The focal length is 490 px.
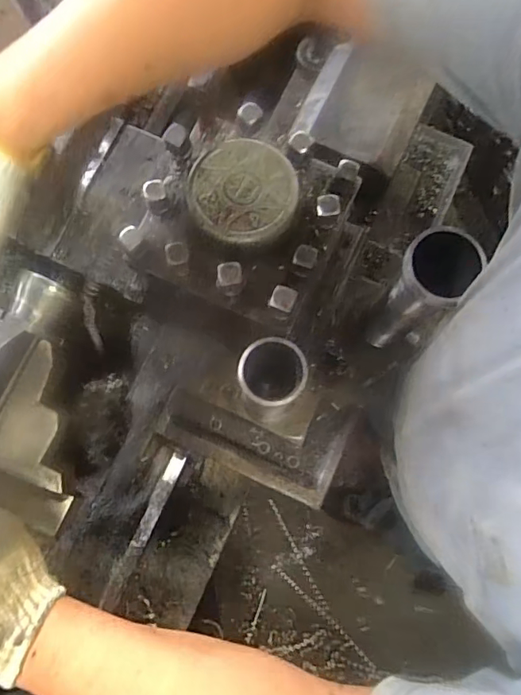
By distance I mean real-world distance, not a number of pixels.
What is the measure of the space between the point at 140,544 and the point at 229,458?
0.445ft

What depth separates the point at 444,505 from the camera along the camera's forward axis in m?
0.367

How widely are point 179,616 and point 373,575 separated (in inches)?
34.22

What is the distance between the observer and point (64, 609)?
1.073 feet

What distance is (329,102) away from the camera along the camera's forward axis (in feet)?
1.670

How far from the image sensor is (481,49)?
0.820 ft

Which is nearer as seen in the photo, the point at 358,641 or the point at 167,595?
the point at 167,595

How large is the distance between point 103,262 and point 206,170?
0.716ft

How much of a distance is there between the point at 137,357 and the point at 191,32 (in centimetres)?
43.1

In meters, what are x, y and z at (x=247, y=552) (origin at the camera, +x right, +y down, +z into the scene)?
(-0.035, 0.547, 1.320)

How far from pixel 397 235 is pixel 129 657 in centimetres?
49.6

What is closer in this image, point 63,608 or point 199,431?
point 63,608

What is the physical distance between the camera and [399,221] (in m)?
0.593

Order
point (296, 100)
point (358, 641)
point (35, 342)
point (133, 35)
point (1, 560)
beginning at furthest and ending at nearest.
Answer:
point (358, 641) → point (296, 100) → point (35, 342) → point (1, 560) → point (133, 35)

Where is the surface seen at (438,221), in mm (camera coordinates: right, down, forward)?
(213, -151, 592)

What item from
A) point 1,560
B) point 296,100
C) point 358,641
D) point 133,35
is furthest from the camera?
point 358,641

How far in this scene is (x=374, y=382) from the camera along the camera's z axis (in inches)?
21.64

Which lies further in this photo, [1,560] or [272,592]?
[272,592]

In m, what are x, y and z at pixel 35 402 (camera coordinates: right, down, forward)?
(-0.185, 0.045, 0.404)

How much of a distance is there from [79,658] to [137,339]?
404 mm

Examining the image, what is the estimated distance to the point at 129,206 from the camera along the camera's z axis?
0.543 metres

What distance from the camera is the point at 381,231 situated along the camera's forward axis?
0.591 metres

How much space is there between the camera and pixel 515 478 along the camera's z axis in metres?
0.276
